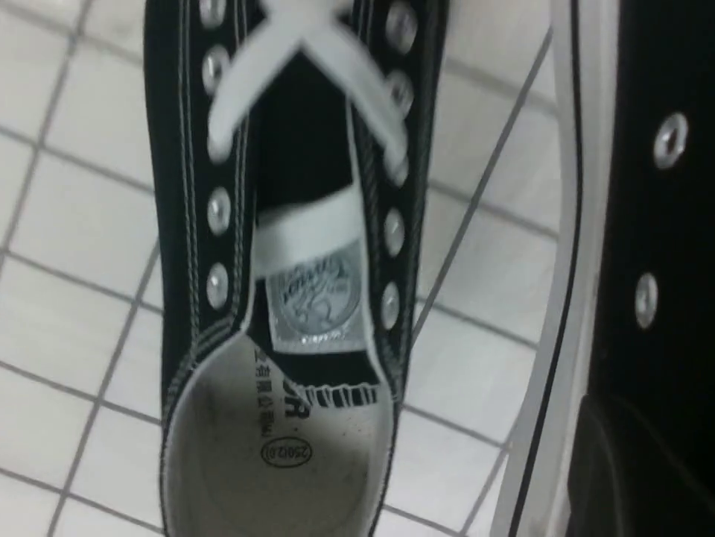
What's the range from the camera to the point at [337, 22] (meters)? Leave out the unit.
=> 0.16
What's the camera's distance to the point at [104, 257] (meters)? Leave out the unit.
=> 0.24
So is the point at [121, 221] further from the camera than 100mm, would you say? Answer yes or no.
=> yes
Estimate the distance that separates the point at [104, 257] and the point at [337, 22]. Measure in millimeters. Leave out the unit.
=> 128
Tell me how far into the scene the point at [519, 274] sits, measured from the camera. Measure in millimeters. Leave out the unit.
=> 238
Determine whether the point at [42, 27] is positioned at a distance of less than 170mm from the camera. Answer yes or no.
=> no
